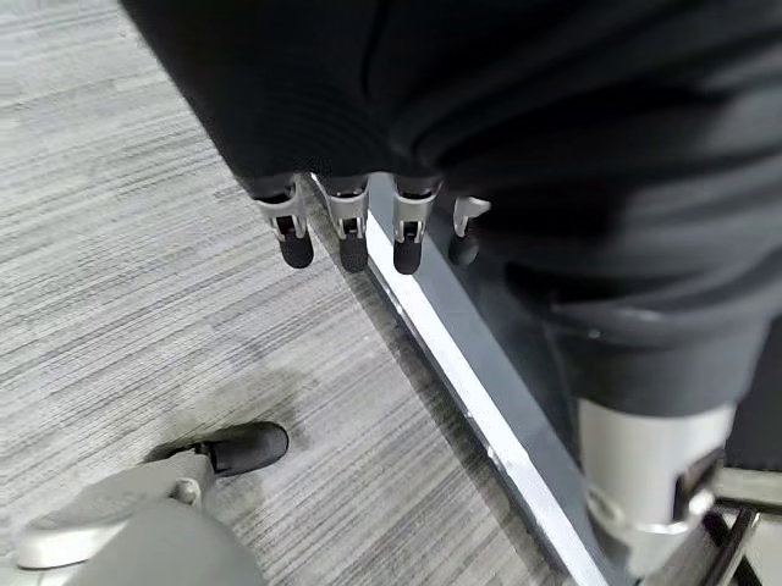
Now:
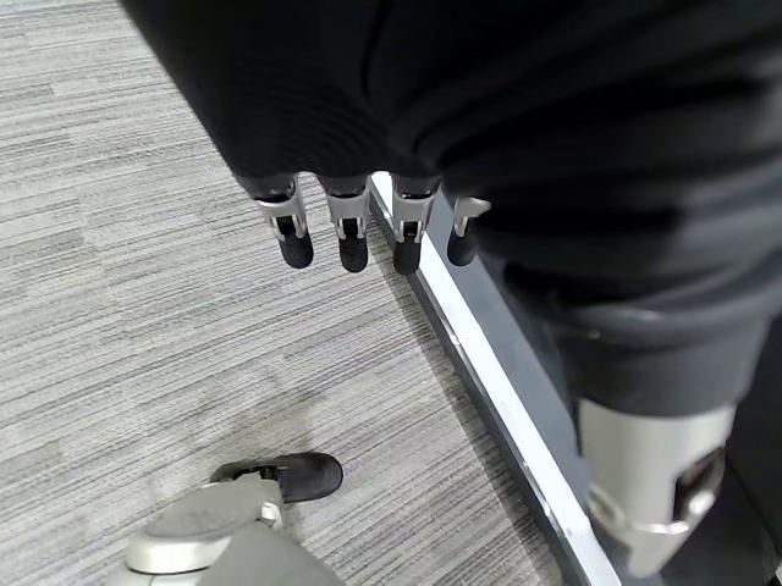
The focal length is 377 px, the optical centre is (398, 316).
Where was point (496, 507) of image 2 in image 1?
[445, 449]
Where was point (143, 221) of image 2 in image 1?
[23, 187]
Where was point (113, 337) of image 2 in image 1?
[7, 323]
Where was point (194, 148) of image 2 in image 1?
[74, 96]
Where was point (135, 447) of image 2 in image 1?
[52, 439]
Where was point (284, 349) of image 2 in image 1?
[210, 319]
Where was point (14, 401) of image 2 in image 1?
out of view
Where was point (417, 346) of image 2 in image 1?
[356, 302]
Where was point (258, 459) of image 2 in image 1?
[195, 436]
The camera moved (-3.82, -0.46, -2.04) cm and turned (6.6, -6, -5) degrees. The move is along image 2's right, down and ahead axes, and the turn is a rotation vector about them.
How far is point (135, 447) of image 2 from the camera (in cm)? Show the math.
Same point in image 1: (52, 439)
Lens distortion: small
With the camera's turn undone = (52, 439) rotated by (-6.6, 6, 5) degrees = (97, 448)
Shift in x = 97 - 135 = -38 px
Pixels from centre = 97 - 398 = -301 px
Depth = (focal length · move right - pixels from centre · move ahead) / shift = (377 · (-3.82) - (-301) · (-2.04)) / (-38) = (-1440.14 - 614.04) / (-38) = -2054.18 / (-38) = 54.1 cm
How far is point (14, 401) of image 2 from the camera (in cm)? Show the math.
Same point in image 1: out of view, so can't triangulate
Depth by eye ≈ 51.0 cm
